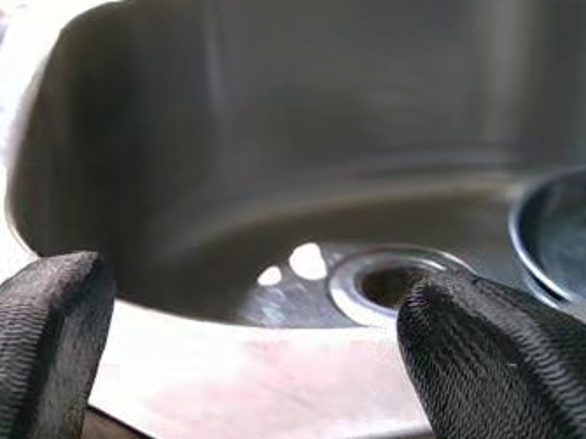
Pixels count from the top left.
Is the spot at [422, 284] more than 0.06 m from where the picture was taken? Yes.
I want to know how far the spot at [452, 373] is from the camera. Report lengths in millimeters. 93
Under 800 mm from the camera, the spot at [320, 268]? Yes.
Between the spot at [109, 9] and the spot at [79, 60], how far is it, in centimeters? 6.0
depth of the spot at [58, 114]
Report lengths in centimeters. 35.0
